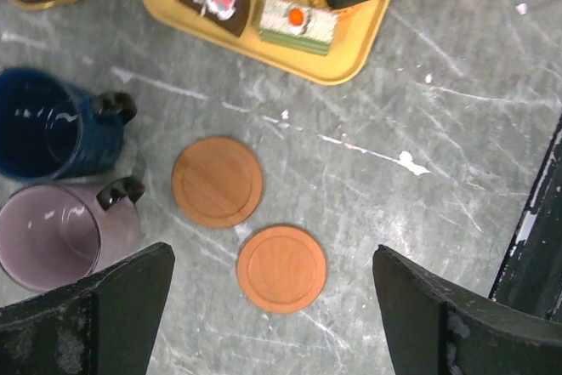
If the mauve mug located at (65, 231) were picked up and set down at the yellow tray located at (330, 70), it would have traveled across the image to the right.
Looking at the image, the yellow tray located at (330, 70) is positioned relative to the mauve mug located at (65, 231) in this vertical direction: up.
